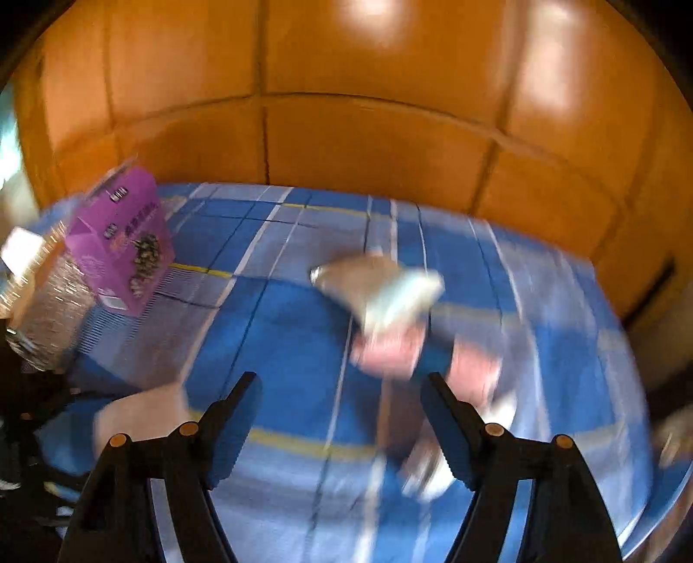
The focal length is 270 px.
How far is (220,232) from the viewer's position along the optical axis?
1.087 ft

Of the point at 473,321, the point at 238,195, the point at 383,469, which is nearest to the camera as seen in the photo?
the point at 383,469

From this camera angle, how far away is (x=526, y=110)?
9.95 inches

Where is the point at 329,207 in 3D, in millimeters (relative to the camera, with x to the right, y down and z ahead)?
(-17, -144, 385)

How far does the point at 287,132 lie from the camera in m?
0.36

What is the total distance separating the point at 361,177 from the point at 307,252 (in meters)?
0.19

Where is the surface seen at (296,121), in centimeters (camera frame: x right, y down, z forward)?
(-7.0, -28.7, 34.7)

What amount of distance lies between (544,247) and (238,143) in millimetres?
602

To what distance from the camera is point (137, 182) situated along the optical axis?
19.0cm

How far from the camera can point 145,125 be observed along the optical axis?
0.34 metres

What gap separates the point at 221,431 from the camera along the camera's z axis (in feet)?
0.23

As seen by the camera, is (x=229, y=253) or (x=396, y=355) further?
(x=229, y=253)

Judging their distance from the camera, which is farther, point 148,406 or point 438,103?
point 438,103

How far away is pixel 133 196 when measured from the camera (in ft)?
0.61

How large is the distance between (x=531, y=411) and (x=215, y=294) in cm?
35.8

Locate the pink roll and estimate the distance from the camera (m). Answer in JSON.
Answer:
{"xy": [390, 351], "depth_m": 0.204}

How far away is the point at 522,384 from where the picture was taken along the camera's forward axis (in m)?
0.23

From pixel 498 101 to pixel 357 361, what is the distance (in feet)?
1.37
